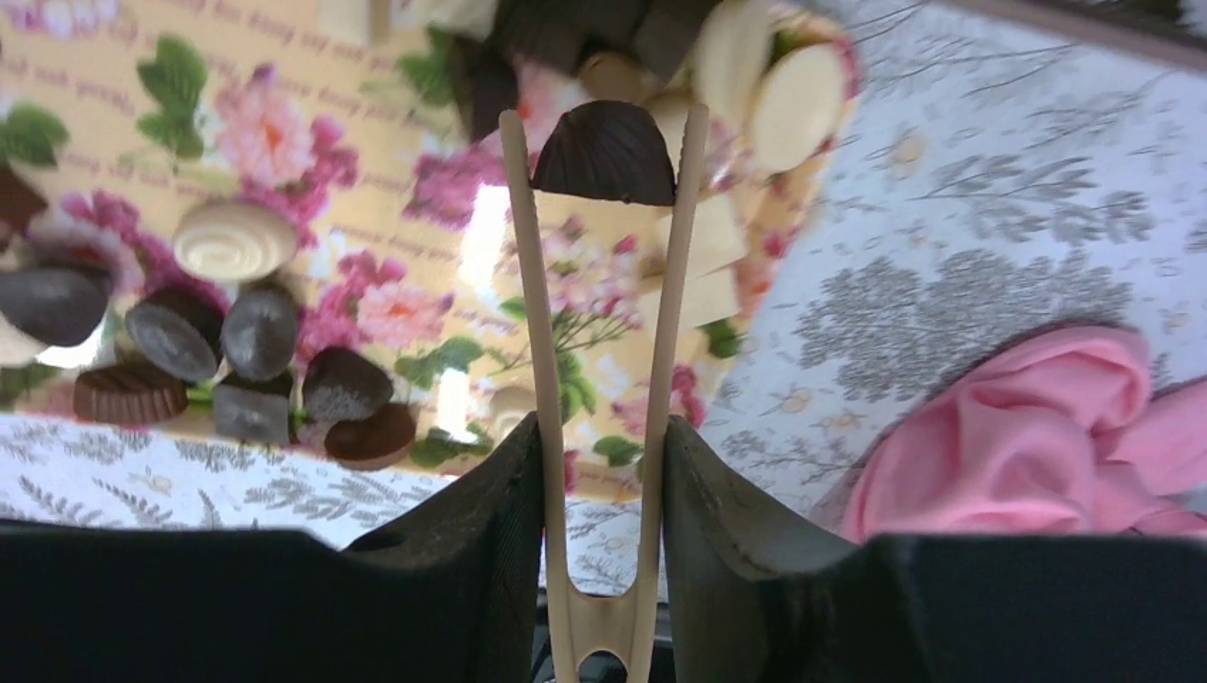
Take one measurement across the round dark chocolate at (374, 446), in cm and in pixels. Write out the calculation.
Actual span ~ 2.1 cm
Opposite edges: (364, 420), (382, 467)
Apparent span = sqrt((382 - 364)**2 + (467 - 420)**2) = 50 px
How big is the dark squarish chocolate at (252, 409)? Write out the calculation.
Actual span ~ 2.8 cm
Opposite edges: (214, 409), (289, 409)
Apparent span = 289 - 214 = 75 px
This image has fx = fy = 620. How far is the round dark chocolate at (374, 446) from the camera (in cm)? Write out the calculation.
Depth = focal length * actual span / apparent span = 620 * 2.1 / 50 = 26.0 cm
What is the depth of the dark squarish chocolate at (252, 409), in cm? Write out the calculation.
Depth = focal length * actual span / apparent span = 620 * 2.8 / 75 = 23.1 cm
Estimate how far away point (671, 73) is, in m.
0.185
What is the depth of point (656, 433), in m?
0.130
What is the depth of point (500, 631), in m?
0.071
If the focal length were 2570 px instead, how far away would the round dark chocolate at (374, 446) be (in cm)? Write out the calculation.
Depth = focal length * actual span / apparent span = 2570 * 2.1 / 50 = 107.9 cm
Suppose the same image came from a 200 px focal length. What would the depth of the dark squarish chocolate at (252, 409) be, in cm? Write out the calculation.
Depth = focal length * actual span / apparent span = 200 * 2.8 / 75 = 7.5 cm
